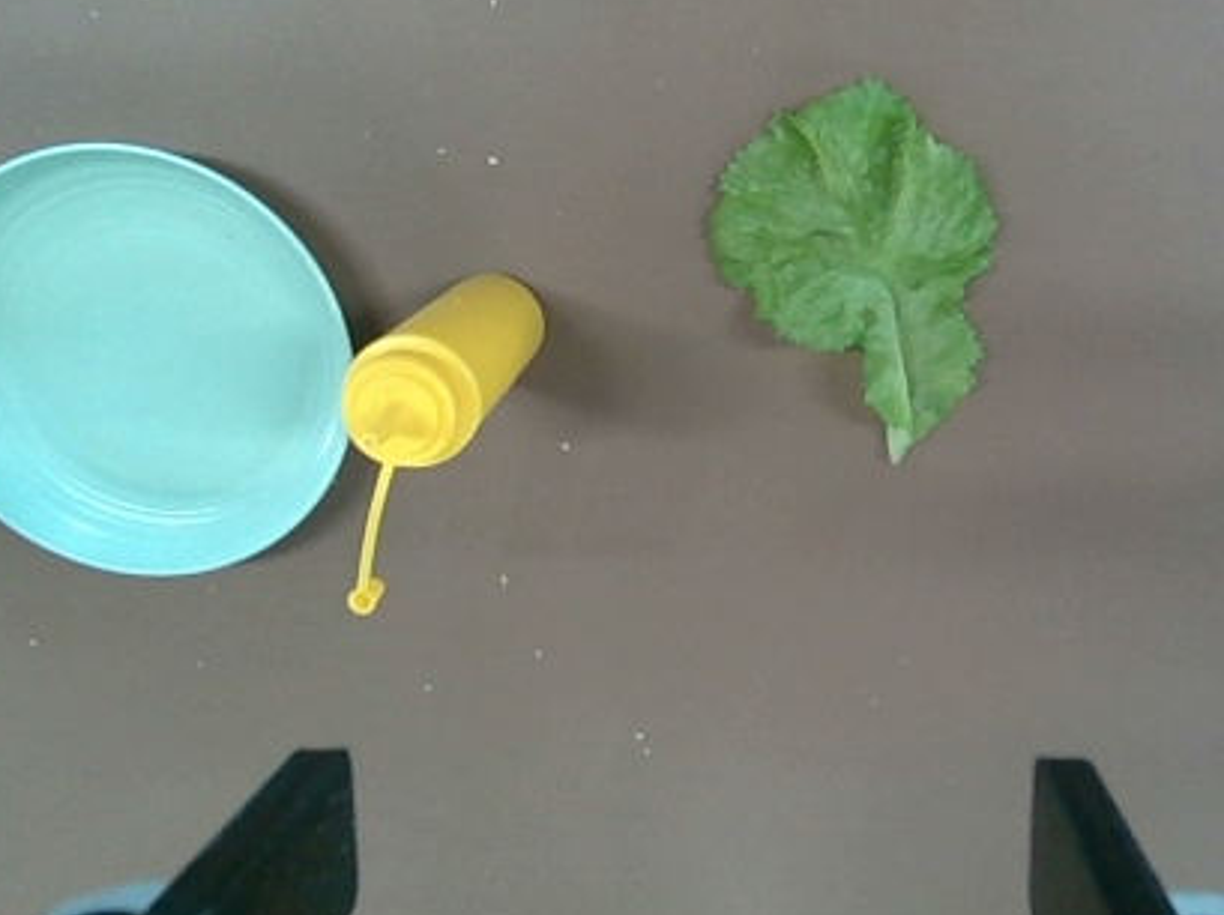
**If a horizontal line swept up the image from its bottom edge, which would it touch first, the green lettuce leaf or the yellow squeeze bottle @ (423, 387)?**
the yellow squeeze bottle

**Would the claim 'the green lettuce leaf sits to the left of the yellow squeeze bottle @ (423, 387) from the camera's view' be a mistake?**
yes

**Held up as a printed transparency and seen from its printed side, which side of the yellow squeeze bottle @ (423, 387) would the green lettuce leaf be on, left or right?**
right

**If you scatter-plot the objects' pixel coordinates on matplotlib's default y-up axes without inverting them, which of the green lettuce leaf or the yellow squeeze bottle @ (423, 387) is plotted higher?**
the yellow squeeze bottle

